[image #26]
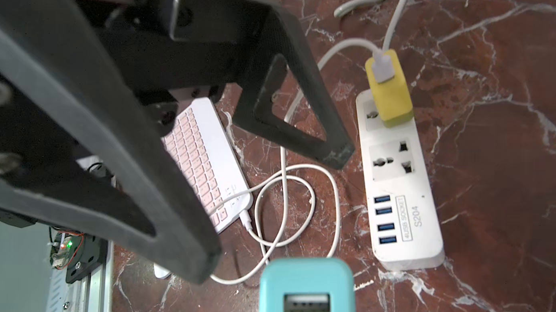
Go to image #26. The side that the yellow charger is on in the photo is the right.
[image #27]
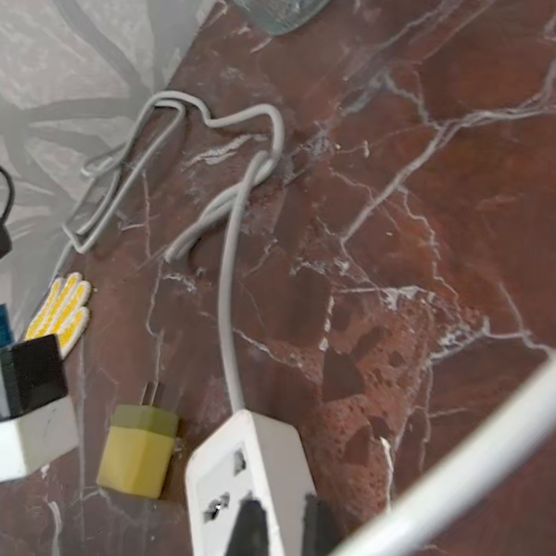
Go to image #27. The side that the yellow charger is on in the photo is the left.
